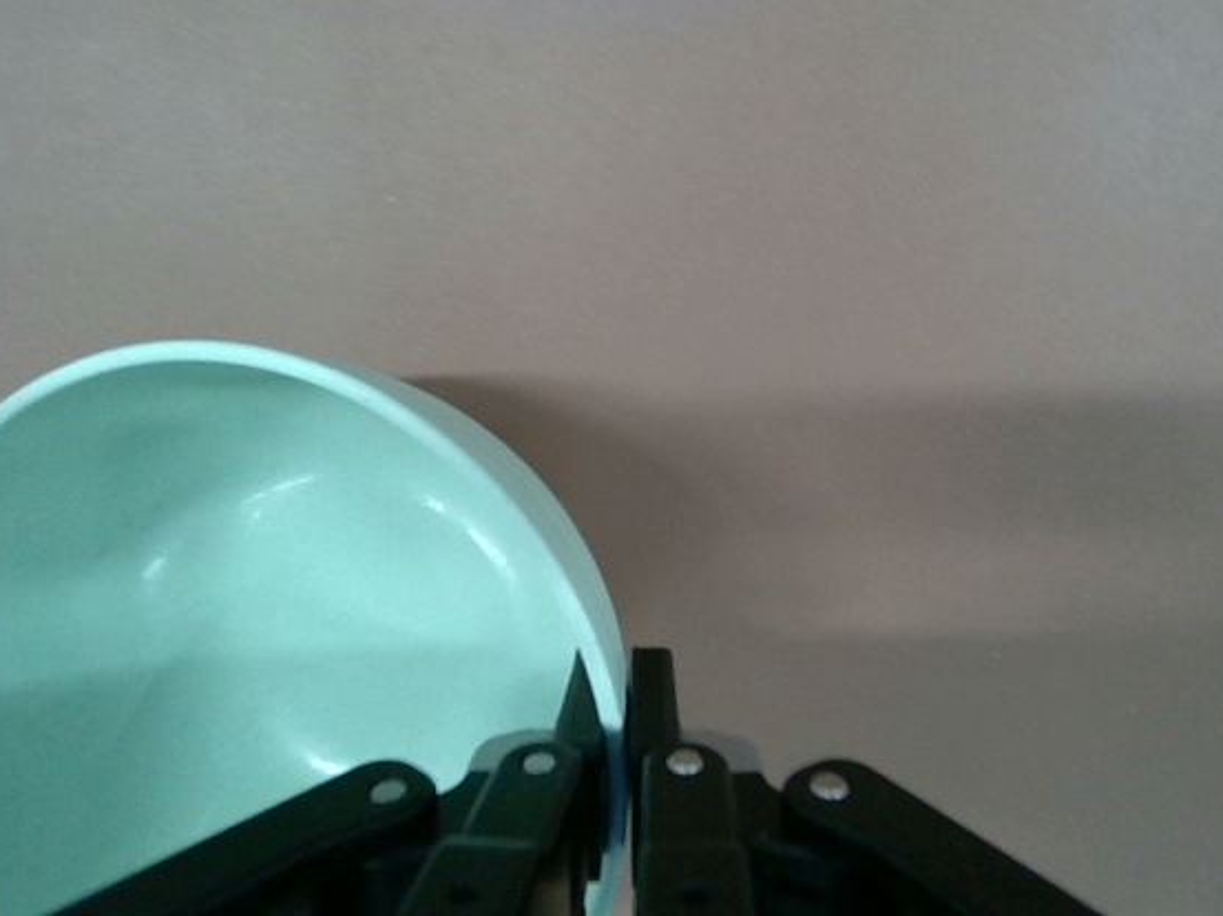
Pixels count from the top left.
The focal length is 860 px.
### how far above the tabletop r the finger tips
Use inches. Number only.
1.3

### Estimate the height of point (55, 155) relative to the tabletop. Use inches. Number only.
0.0

